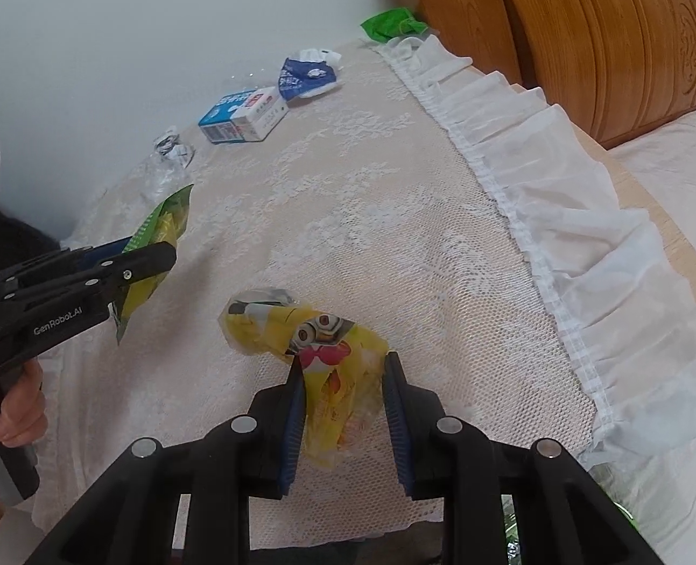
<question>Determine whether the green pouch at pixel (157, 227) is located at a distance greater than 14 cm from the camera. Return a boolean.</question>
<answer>True</answer>
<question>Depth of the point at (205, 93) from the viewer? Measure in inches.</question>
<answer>Looks like 17.7 in.</answer>
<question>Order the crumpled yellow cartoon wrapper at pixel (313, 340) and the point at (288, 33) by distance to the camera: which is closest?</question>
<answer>The crumpled yellow cartoon wrapper at pixel (313, 340) is nearer.</answer>
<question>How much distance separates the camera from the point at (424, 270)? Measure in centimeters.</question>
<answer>That's 20.3 cm.</answer>
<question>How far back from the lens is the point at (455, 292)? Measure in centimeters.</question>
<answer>18.7 cm or so.</answer>
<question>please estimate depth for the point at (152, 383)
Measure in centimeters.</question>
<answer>It's about 24.1 cm away.</answer>
